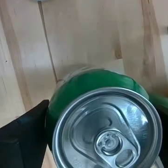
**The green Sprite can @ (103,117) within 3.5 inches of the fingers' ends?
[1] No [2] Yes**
2

